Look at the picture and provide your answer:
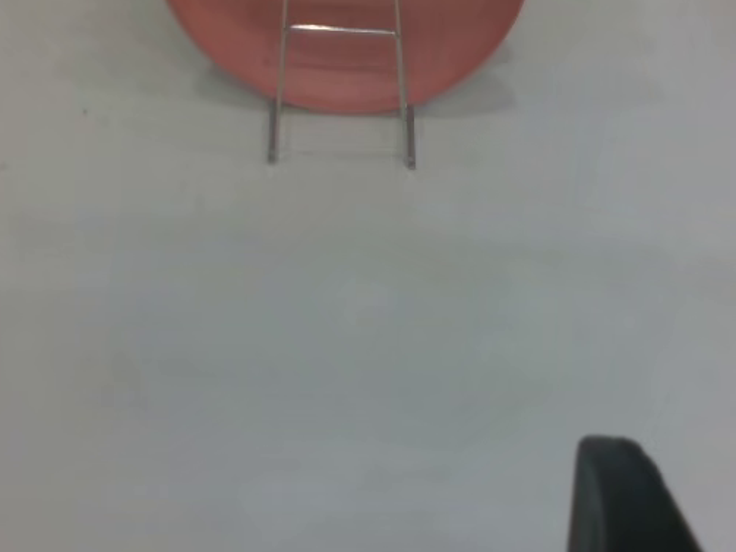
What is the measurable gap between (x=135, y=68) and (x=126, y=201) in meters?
0.107

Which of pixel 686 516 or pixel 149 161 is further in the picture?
pixel 149 161

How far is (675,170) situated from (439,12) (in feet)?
0.574

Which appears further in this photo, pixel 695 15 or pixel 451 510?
pixel 695 15

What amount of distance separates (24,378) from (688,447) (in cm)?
34.5

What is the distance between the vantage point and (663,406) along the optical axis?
0.471m

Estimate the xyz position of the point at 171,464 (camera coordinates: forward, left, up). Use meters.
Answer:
(0.444, 0.098, -0.095)

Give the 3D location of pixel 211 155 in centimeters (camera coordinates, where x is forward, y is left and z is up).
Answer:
(54.6, 9.6, 7.4)

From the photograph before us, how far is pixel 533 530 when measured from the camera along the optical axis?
1.423 feet

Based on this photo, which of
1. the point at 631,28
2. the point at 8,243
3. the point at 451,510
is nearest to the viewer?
the point at 451,510

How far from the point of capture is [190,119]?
1.840ft

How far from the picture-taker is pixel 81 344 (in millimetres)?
477

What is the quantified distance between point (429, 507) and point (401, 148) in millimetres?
226

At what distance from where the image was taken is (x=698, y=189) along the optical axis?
54.6cm

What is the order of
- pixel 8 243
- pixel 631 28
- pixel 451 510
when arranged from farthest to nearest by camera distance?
1. pixel 631 28
2. pixel 8 243
3. pixel 451 510

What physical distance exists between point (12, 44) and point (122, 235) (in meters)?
0.174

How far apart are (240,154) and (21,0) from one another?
204 millimetres

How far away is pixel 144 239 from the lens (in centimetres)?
51.3

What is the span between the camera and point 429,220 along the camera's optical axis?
0.527m

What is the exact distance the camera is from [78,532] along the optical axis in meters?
0.425

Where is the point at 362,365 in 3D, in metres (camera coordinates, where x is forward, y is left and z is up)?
(0.476, 0.003, -0.048)

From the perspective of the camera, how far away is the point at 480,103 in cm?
57.6

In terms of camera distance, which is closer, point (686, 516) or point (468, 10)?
point (686, 516)
